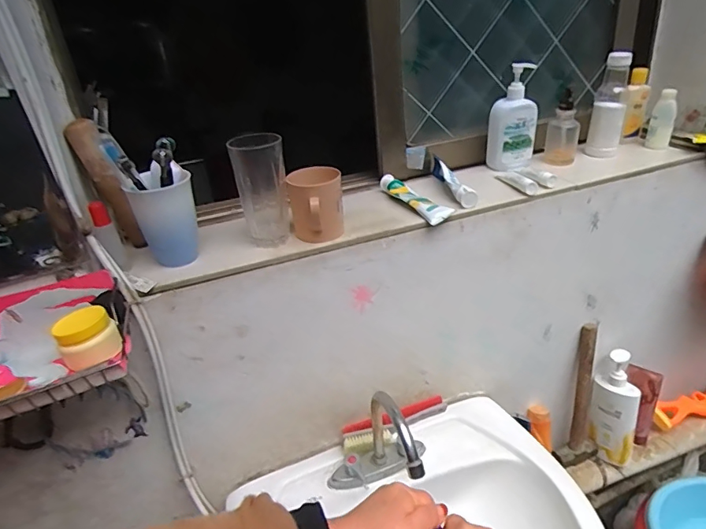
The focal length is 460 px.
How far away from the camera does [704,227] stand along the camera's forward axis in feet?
3.29

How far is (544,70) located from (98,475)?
3.548 ft

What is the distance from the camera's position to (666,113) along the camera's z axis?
944 millimetres

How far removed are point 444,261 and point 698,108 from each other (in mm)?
665

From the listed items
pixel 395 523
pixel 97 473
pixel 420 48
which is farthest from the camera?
pixel 420 48

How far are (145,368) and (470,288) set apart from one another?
0.54 metres

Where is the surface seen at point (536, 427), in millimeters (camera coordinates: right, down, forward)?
(400, 357, 1008)

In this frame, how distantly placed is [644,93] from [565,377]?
24.57 inches

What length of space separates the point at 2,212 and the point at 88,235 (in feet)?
7.69

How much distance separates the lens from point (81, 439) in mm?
655

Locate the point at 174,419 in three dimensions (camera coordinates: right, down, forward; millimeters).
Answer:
(-270, 236, 699)

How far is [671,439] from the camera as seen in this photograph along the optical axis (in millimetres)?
1138

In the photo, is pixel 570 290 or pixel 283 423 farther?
pixel 570 290

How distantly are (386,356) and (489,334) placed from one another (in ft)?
0.73

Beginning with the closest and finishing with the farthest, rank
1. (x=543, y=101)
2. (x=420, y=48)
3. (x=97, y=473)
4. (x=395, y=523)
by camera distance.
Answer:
(x=395, y=523)
(x=97, y=473)
(x=420, y=48)
(x=543, y=101)

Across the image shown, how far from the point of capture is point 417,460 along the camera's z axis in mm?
612

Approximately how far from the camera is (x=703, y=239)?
3.322 ft

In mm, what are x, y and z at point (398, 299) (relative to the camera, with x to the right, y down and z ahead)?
(76, 59, 776)

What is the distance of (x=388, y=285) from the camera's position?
0.76 m

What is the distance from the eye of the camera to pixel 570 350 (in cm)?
99.3

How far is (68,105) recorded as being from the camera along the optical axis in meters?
0.65

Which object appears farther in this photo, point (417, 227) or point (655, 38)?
point (655, 38)
